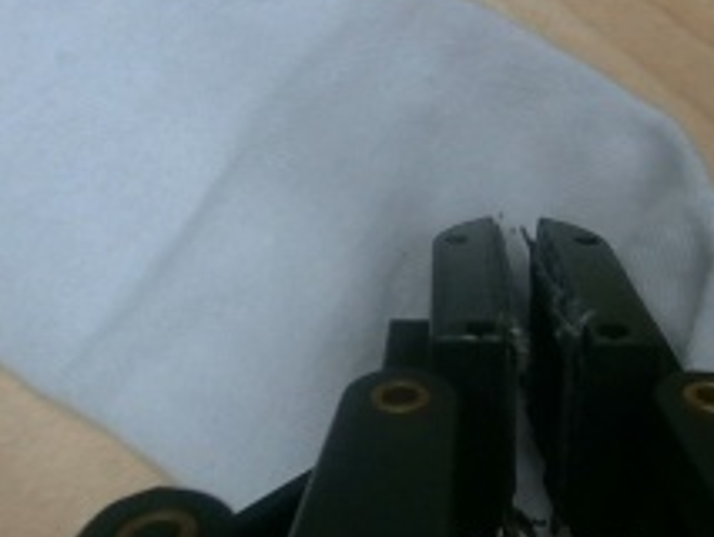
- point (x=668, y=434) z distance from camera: 6.5 cm.
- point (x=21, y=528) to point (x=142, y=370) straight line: 2.7 cm.
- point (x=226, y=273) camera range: 11.4 cm.
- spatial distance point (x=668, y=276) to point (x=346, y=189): 4.5 cm.
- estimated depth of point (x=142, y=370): 11.3 cm.
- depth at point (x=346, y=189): 9.8 cm.
